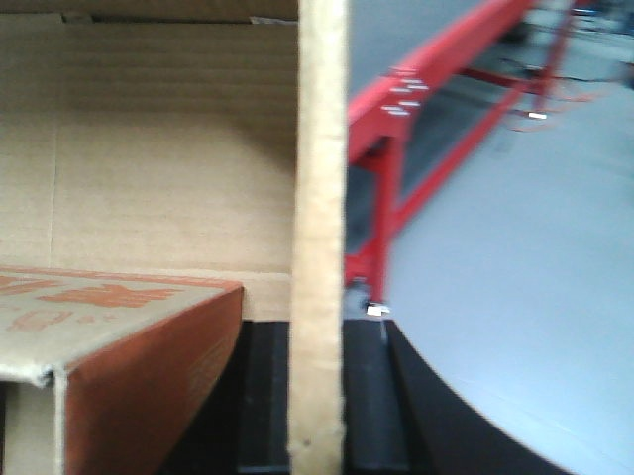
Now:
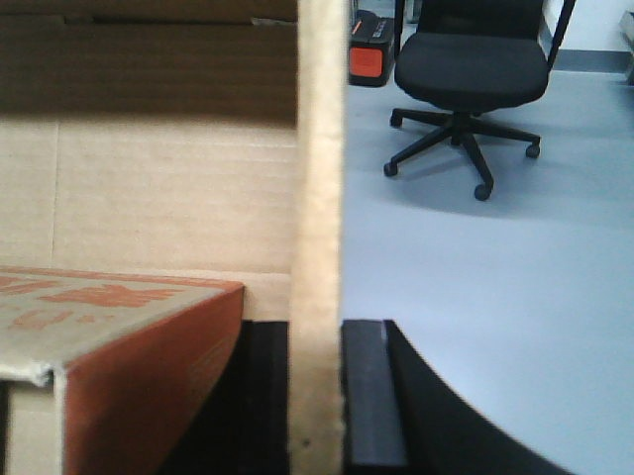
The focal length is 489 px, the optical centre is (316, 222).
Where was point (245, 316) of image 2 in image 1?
[244, 315]
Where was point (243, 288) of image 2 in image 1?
[242, 288]
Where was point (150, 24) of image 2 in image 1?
[147, 21]
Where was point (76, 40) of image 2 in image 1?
[73, 37]
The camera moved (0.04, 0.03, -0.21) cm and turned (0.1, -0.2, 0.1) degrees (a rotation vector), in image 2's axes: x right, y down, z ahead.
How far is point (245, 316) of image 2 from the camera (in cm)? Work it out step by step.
Same point in image 1: (244, 315)
Lens distortion: small
Corrected for the turn = (244, 315) rotated by (-0.1, 0.2, -0.1) degrees = (246, 316)
Disparity in x = 246 − 245 = 1 px, too small to triangulate
Estimated depth ≈ 26.7 cm
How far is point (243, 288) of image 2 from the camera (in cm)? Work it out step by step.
Same point in image 1: (242, 288)
Lens distortion: small
Corrected for the turn = (242, 288) rotated by (-0.1, 0.2, -0.1) degrees = (244, 289)
Disparity in x = 244 − 243 = 1 px, too small to triangulate
Estimated depth ≈ 26.1 cm
